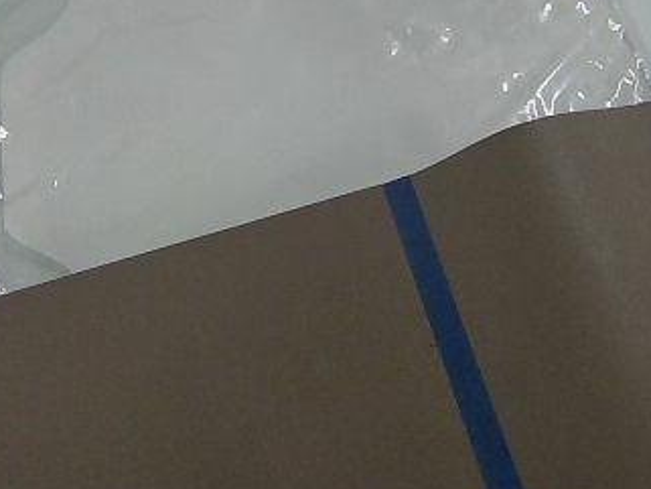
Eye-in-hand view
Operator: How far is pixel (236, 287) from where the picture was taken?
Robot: Approx. 32.3 cm.
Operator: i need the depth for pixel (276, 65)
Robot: Approx. 49.7 cm.
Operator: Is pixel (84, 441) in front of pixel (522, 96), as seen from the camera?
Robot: Yes.
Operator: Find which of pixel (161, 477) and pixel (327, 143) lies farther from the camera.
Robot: Pixel (327, 143).
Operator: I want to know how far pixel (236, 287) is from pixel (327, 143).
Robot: Approx. 16.3 cm.
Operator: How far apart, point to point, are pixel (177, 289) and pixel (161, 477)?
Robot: Approx. 6.4 cm.
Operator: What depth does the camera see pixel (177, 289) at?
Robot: Approx. 32.6 cm.
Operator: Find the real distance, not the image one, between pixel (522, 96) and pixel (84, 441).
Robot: Approx. 27.4 cm.
